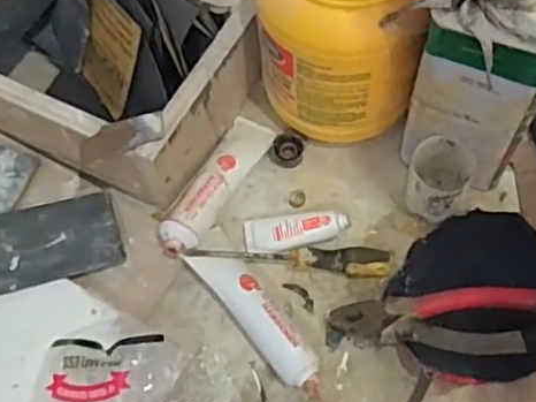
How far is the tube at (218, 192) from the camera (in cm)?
66.1
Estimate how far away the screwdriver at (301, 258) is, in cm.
62.5
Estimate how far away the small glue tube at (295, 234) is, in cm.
65.3
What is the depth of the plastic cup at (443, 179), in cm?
65.0
